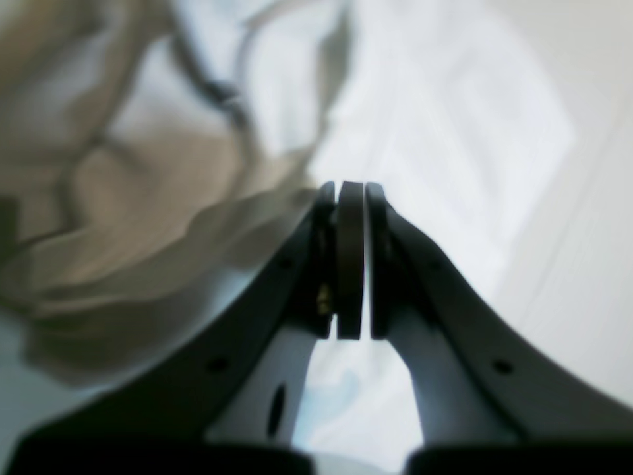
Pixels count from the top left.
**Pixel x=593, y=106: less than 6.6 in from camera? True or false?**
false

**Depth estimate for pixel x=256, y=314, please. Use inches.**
2.8 in or so.

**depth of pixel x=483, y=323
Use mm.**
64 mm.

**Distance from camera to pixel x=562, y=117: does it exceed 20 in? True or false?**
false

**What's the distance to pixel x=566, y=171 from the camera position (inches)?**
Around 12.0 in.

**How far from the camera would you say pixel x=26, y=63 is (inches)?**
Depth: 5.7 in.

